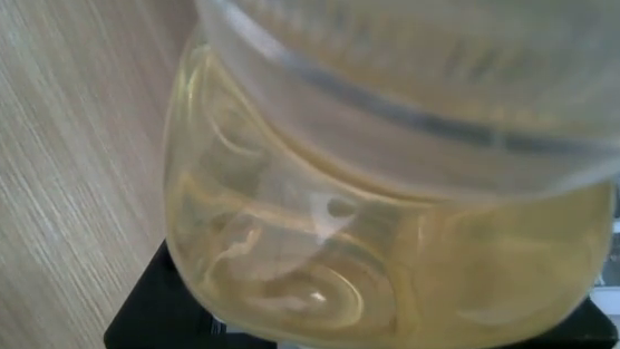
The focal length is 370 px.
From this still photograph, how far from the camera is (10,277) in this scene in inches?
10.39

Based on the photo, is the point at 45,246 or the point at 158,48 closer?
the point at 45,246

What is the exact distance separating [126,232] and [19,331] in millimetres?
106

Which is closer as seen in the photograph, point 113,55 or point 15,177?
point 15,177

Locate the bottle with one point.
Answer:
[390,234]

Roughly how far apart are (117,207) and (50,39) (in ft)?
0.529

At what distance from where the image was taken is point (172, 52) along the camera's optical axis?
0.416 meters

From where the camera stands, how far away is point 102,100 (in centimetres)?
34.2

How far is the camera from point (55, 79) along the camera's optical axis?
31.4cm

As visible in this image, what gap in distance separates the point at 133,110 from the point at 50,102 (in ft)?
0.237

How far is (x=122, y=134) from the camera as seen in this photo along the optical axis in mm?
350

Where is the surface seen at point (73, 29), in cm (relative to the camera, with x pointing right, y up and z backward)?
(-22.2, 13.6, -33.4)

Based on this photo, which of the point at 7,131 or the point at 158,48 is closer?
the point at 7,131

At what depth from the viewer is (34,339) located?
0.878 feet

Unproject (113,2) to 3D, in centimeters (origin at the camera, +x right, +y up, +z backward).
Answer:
(-20.4, 17.8, -37.2)

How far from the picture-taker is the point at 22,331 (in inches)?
10.39

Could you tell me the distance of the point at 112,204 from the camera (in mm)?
331

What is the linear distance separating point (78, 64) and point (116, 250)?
17.6 cm
